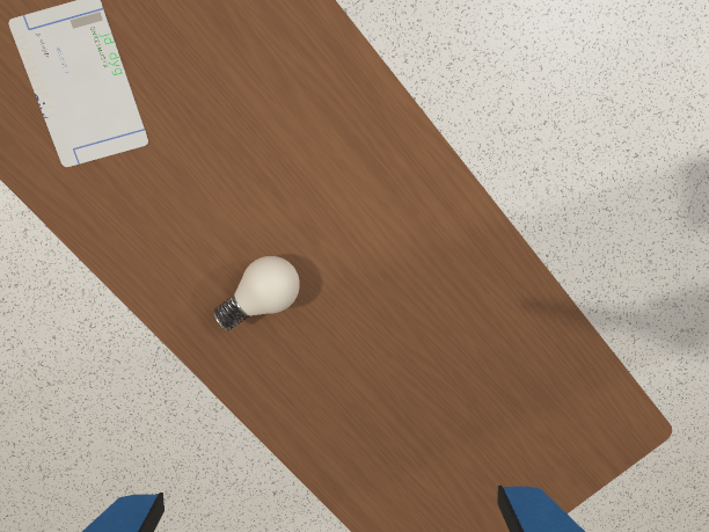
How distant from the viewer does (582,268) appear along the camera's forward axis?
36.0 cm

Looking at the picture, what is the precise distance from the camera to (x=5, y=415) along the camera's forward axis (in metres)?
0.37

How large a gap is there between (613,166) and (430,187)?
116 mm

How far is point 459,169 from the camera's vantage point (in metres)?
0.34

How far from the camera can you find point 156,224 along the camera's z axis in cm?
34.3

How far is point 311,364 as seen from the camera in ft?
1.20

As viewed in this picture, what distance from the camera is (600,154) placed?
345 millimetres

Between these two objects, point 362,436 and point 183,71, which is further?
point 362,436

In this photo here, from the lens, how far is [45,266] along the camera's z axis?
0.35 metres

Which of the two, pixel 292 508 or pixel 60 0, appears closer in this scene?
pixel 60 0

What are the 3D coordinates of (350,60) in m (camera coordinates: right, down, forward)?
(-0.002, -0.121, 0.327)

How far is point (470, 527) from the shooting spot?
0.40 meters

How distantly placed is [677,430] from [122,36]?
1.448 feet

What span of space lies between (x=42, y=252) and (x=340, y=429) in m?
0.22

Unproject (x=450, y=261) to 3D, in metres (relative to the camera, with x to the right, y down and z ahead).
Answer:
(0.061, -0.003, 0.355)

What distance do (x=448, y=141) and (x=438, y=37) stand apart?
6.1 cm

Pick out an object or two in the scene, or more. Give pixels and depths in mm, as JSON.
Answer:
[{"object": "bulb", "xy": [260, 291], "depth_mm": 320}, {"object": "card", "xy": [79, 80], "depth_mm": 323}]
